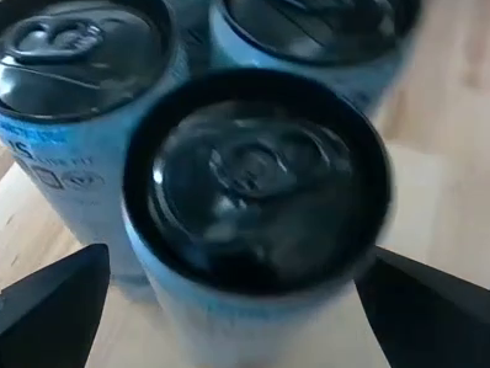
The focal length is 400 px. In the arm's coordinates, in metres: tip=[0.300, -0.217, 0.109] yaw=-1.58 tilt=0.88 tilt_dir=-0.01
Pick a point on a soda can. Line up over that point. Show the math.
Soda can: at (317, 24)
Going straight down, the gripper lands at: (237, 263)
Gap right in the image ≈ 0.020 m
Gap up in the image ≈ 0.049 m
Image right, in the arm's axes = (cos(yaw), sin(yaw)) = (cos(-1.58), sin(-1.58)) = (-0.009, -1.000)
Image up, in the arm's axes = (-sin(yaw), cos(yaw)) = (1.000, -0.009)
Move = gap right × image right + gap up × image up = 0.020 × (-0.009, -1.000) + 0.049 × (1.000, -0.009) = (0.049, -0.020) m
Goal = tip + move = (0.300, -0.217) + (0.049, -0.020) = (0.349, -0.237) m
Length of the move = √(0.049² + (-0.020)²) = 0.053 m
Lined up before the move (within 0.02 m)? 0.053 ≥ 0.02, so no
